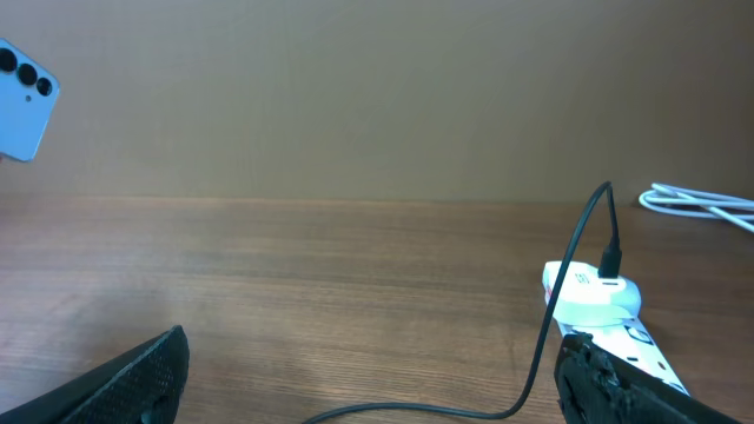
Relative to my fingers, the phone at pixel <30, 87> is on my left.
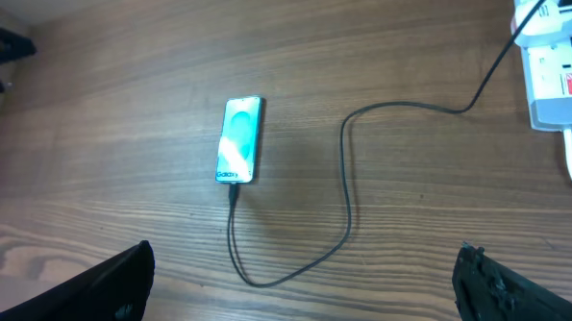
Relative to my fingers, the phone at pixel <236, 166> is on my left.
